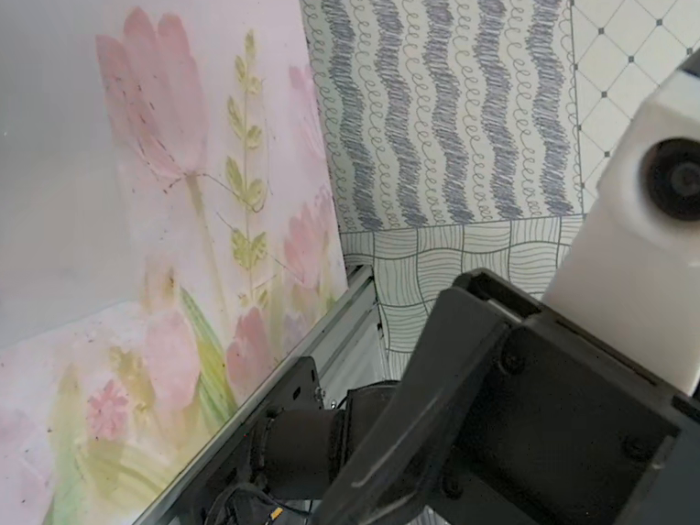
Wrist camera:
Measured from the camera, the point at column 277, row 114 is 22 in away.
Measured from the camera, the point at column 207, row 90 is 18 in away.
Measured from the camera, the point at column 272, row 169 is 22 in away.
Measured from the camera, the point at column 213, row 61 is 19 in away.
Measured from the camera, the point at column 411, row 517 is 7 in away.
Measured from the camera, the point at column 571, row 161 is 26 in away.
